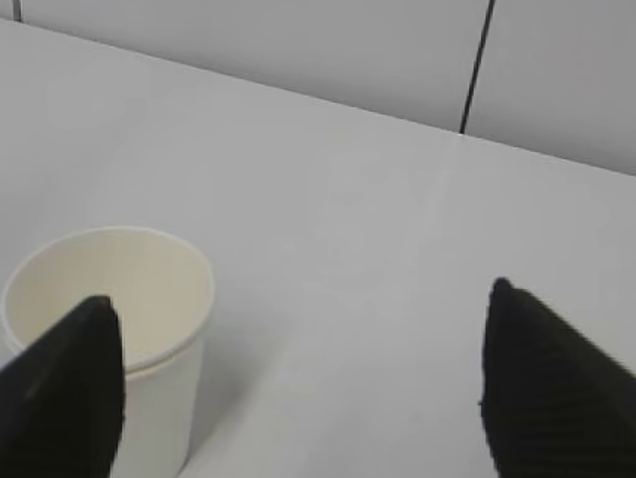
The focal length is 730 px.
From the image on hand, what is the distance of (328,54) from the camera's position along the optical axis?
1.855 feet

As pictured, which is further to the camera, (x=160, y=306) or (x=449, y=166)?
(x=449, y=166)

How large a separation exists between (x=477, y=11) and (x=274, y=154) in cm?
17.5

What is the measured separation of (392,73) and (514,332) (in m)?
0.472

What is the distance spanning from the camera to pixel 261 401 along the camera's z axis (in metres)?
0.336

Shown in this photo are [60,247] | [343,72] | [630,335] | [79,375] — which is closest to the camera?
[79,375]

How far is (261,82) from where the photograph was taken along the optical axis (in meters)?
0.600

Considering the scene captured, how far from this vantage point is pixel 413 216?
461mm

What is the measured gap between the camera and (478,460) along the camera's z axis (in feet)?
1.053

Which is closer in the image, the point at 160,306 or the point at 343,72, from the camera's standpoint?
the point at 160,306

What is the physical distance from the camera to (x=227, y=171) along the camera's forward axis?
1.592 ft

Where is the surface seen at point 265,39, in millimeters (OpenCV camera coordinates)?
(-42, -160, 576)

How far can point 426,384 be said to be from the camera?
0.352 metres

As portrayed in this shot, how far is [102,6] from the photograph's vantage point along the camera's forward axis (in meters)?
0.609

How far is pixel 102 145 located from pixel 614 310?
339mm

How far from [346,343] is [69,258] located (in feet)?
0.489

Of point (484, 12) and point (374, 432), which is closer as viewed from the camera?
point (374, 432)

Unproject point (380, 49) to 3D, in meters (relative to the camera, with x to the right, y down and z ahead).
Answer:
(0.048, -0.144, 0.549)

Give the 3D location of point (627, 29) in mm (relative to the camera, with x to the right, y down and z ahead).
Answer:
(208, -141, 488)

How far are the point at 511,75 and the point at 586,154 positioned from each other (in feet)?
0.272

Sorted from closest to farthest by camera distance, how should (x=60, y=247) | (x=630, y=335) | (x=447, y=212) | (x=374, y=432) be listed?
(x=60, y=247) → (x=374, y=432) → (x=630, y=335) → (x=447, y=212)

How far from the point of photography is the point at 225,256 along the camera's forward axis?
41.5 centimetres

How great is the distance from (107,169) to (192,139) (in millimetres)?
68
